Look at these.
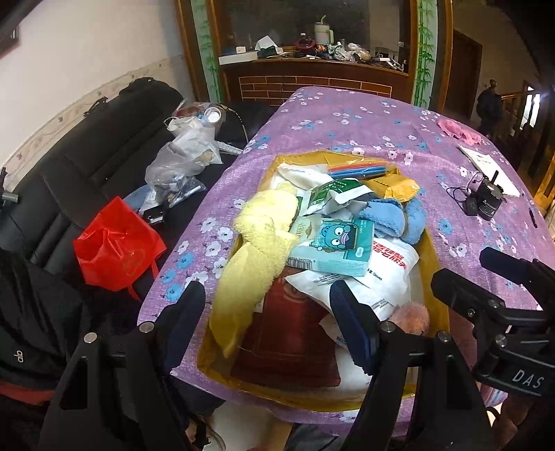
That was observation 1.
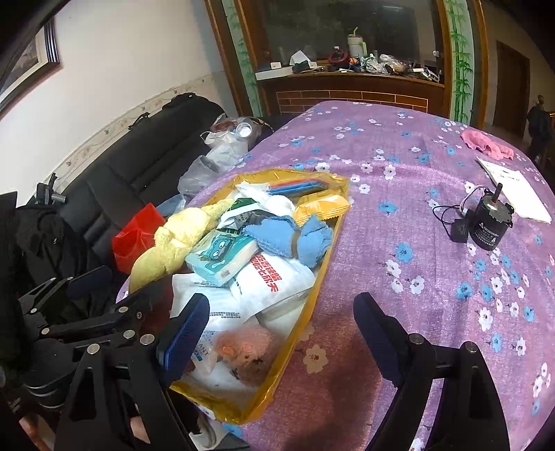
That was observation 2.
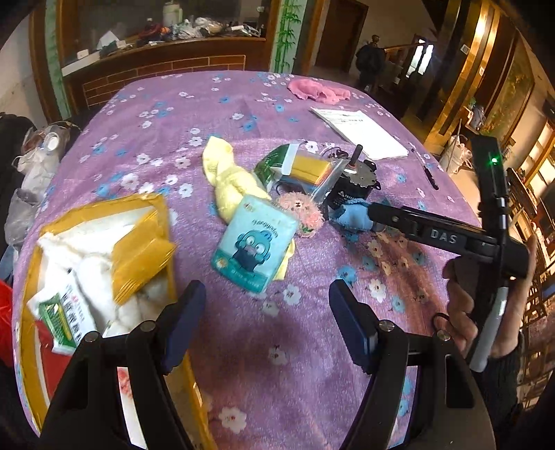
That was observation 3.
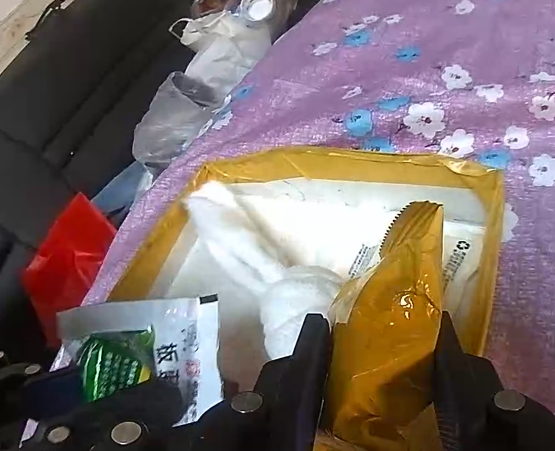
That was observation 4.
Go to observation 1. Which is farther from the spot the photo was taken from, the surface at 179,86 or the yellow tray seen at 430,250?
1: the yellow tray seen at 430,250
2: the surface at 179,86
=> 2
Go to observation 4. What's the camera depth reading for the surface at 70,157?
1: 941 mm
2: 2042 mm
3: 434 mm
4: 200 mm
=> 1
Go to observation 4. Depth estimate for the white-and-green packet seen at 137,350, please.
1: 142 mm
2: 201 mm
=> 1
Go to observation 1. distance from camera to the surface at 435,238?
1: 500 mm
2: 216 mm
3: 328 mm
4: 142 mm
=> 2
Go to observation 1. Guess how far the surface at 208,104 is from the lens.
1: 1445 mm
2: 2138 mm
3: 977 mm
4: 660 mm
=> 3
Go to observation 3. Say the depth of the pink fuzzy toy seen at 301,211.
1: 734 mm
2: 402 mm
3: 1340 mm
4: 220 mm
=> 4
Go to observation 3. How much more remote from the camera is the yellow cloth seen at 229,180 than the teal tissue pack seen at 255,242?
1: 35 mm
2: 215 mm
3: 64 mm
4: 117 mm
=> 1
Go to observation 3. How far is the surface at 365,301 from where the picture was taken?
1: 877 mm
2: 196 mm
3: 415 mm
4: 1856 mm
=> 2
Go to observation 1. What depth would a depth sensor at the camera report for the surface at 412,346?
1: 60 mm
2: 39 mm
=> 1
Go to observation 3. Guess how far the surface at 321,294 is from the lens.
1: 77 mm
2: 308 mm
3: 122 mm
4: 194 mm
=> 4
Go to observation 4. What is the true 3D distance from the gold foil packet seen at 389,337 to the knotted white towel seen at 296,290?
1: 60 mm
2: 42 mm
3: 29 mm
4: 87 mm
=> 1
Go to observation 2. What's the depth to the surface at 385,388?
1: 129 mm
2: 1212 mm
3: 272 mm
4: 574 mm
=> 1
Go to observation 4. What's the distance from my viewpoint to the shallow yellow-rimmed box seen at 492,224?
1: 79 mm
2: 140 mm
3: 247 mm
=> 2
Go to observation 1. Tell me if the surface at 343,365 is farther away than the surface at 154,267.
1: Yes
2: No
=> 2
